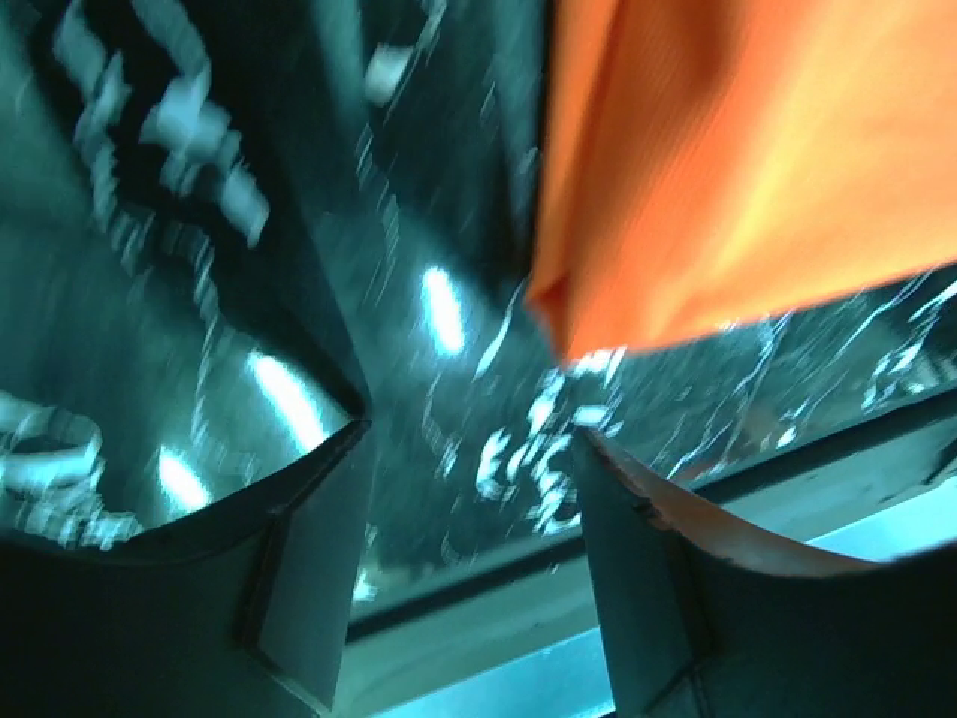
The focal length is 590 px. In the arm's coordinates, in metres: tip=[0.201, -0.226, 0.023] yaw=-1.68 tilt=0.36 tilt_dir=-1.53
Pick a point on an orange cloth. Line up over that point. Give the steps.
Orange cloth: pixel (752, 153)
Going straight down, the gripper lands at: (454, 397)
Error right in the picture ~ 0.045 m
Error up in the picture ~ 0.076 m
Picture right, in the arm's axes = (cos(yaw), sin(yaw)) = (cos(-1.68), sin(-1.68)) = (-0.109, -0.994)
Picture up, in the arm's axes = (-sin(yaw), cos(yaw)) = (0.994, -0.109)
Move = error right * picture right + error up * picture up = 0.045 * (-0.109, -0.994) + 0.076 * (0.994, -0.109) = (0.071, -0.053) m
Target = tip + move = (0.201, -0.226) + (0.071, -0.053) = (0.272, -0.279) m
Length of the move = sqrt(0.071**2 + (-0.053)**2) = 0.089 m
Already lined up (within 0.02 m)? 0.089 >= 0.02, so no
